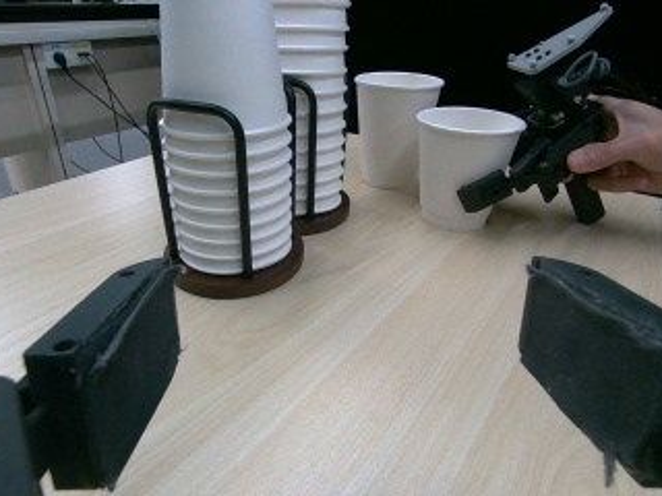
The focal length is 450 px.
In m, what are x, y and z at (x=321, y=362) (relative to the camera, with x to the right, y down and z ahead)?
(-0.005, 0.065, 0.254)

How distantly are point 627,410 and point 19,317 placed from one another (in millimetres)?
319

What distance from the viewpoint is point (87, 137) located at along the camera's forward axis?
4.603ft

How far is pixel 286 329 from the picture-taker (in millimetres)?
278

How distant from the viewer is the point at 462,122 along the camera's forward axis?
16.47 inches

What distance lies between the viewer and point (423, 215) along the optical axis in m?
0.41

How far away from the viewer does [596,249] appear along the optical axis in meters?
0.38

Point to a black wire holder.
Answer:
(238, 282)

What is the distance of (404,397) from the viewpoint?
23.4 cm

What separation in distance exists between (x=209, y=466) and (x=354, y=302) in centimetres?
14.2

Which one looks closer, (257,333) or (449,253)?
(257,333)

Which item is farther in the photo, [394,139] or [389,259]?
[394,139]

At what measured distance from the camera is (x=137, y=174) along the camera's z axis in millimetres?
494

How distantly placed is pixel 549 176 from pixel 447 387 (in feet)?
0.66

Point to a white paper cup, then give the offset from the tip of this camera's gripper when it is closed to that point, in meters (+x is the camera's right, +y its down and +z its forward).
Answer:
(466,156), offset (0.102, -0.080, 0.250)

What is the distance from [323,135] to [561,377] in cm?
28.9

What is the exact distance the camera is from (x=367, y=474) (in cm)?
19.6

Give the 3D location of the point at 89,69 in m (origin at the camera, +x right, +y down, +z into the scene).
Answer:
(-0.730, -0.543, 1.316)

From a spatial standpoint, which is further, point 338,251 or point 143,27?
point 143,27
